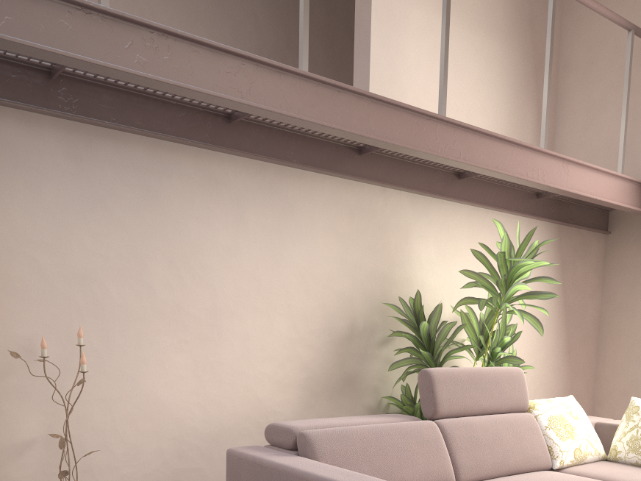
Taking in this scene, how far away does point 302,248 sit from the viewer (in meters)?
4.00

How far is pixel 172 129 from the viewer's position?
3.60 meters

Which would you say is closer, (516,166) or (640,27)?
(516,166)

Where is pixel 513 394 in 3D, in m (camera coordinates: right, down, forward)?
(1.07, 0.83, 3.59)

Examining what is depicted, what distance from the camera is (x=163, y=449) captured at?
11.0 ft

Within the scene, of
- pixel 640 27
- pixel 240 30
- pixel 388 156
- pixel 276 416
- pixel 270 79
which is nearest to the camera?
pixel 270 79

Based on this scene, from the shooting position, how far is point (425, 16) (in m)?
4.87

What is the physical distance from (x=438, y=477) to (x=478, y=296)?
2115 mm

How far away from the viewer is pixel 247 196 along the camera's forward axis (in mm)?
3824

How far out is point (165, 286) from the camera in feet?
11.4

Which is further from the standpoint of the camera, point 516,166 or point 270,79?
point 516,166

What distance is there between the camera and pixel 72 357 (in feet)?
10.4

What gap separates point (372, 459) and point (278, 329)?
123 cm

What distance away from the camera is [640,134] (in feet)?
16.5

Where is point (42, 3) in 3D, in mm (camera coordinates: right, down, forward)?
(-937, -765, 2621)

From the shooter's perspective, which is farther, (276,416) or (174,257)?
(276,416)

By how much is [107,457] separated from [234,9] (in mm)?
4022

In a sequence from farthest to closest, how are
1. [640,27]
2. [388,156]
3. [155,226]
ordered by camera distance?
[640,27], [388,156], [155,226]

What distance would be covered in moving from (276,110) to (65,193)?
1046 millimetres

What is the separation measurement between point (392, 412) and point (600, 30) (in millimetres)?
3294

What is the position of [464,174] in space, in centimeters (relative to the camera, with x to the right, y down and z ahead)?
(98, -43, 476)

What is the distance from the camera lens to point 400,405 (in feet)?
13.6

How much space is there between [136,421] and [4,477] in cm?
65
